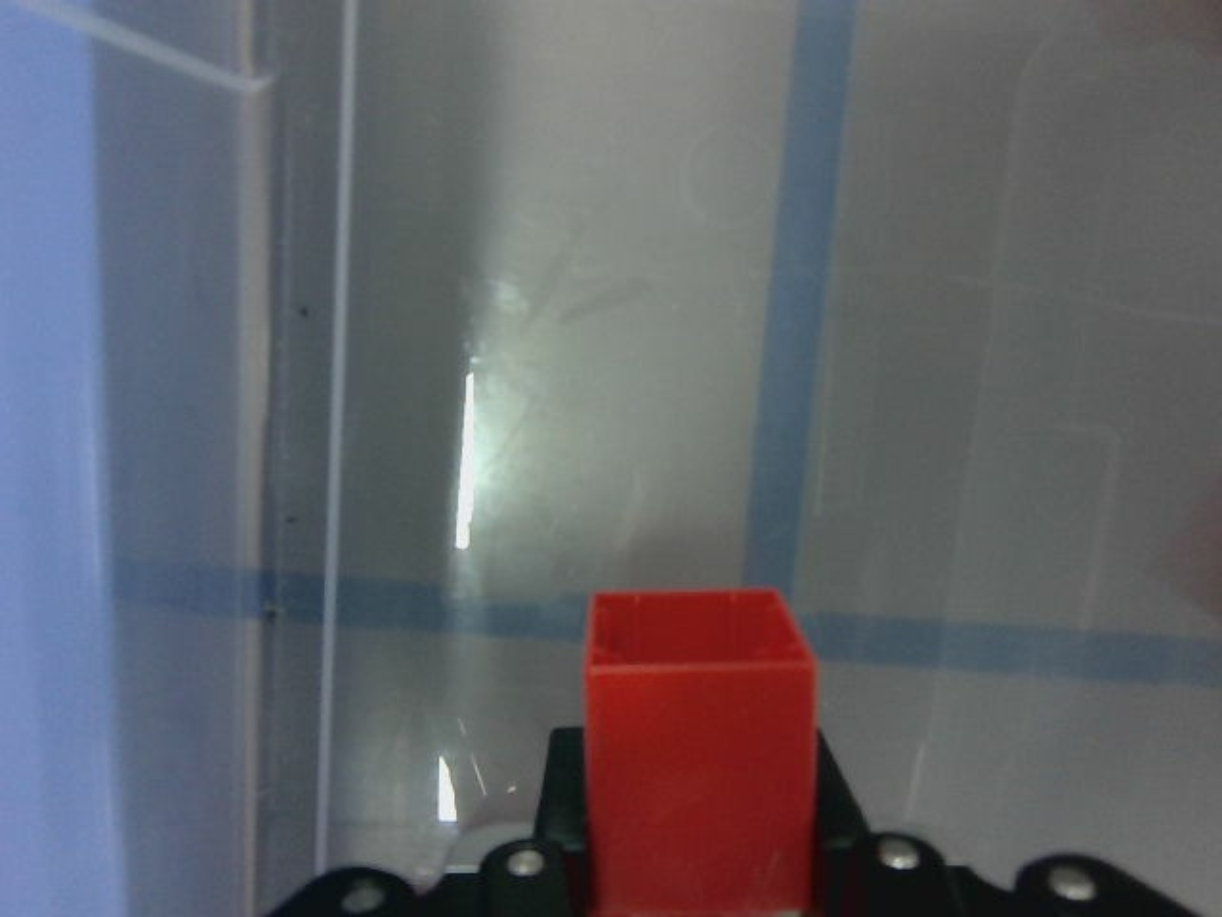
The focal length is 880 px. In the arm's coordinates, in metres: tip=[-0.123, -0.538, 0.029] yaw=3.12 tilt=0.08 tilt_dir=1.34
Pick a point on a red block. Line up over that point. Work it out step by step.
Red block: at (699, 746)
Going straight down, the gripper lands at: (684, 778)
Gap right in the image ≈ 0.000 m
Gap up in the image ≈ 0.023 m
Image right, in the arm's axes = (cos(yaw), sin(yaw)) = (cos(3.12), sin(3.12)) = (-1.000, 0.022)
Image up, in the arm's axes = (-sin(yaw), cos(yaw)) = (-0.022, -1.000)
Move = gap right × image right + gap up × image up = 0.000 × (-1.000, 0.022) + 0.023 × (-0.022, -1.000) = (-0.001, -0.023) m
Target = tip + move = (-0.123, -0.538) + (-0.001, -0.023) = (-0.124, -0.561) m
Distance to move = √((-0.001)² + (-0.023)²) = 0.023 m
Already lined up (within 0.02 m)? 0.023 ≥ 0.02, so no
